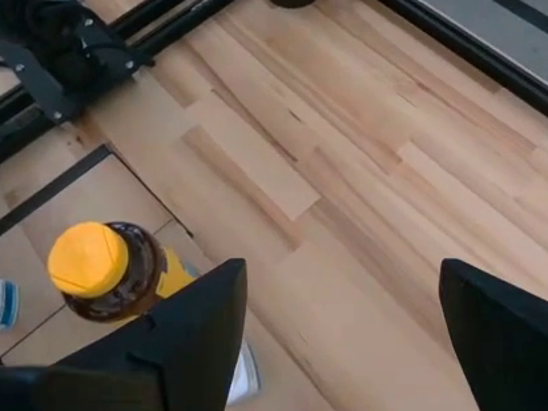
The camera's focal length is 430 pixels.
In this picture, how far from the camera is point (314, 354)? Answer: 16.2 in
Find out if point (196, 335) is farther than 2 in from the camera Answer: yes
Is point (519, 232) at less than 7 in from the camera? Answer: no
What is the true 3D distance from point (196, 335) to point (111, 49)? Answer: 22.7 in
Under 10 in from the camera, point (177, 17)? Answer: no
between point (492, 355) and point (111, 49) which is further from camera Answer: point (111, 49)
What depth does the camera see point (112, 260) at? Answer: 11.2 in
